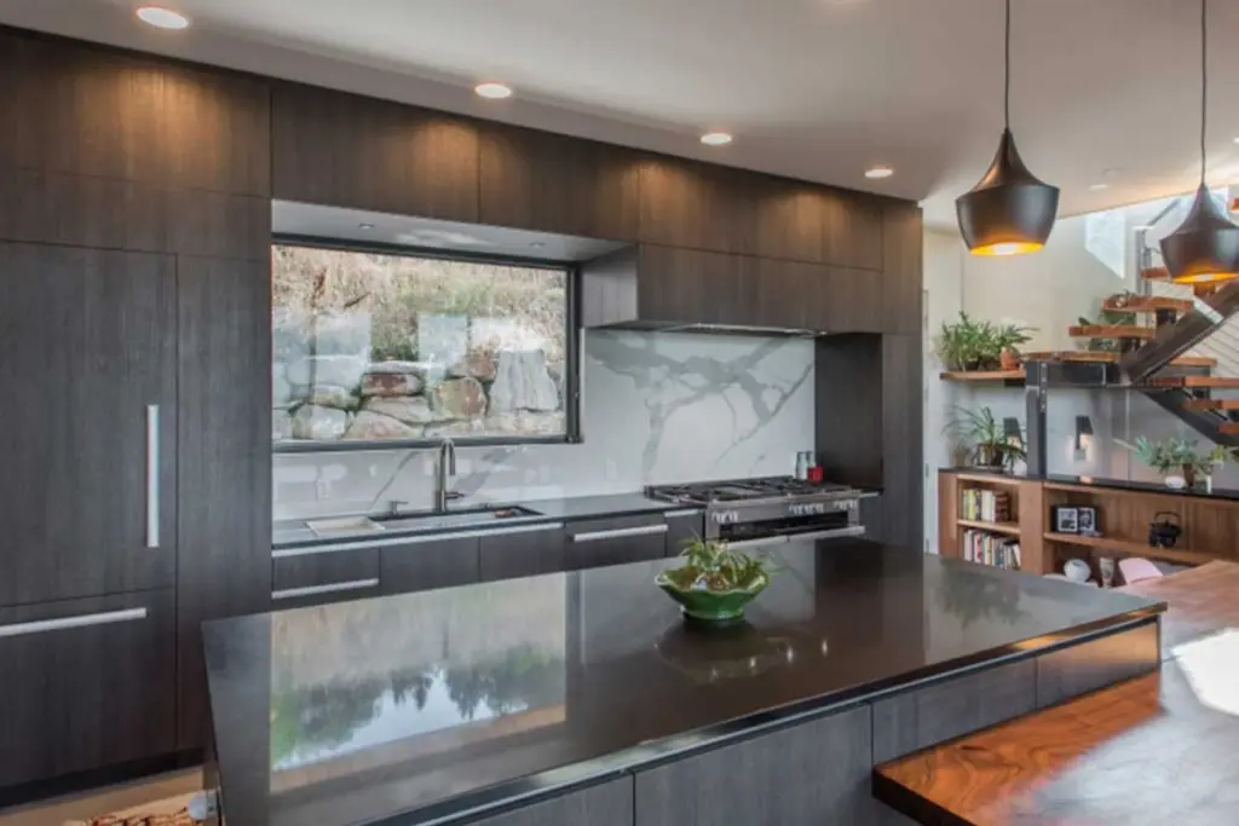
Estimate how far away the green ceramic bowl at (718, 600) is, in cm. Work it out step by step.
Opposite edges: (655, 579), (767, 585)
Physical size: about 26.8 cm
Size in the image = sqrt((767 - 655)^2 + (585 - 579)^2) = 112 px
Focal length: about 790 px
Depth = focal length * physical size / size in the image = 790 * 26.8 / 112 = 189.0 cm
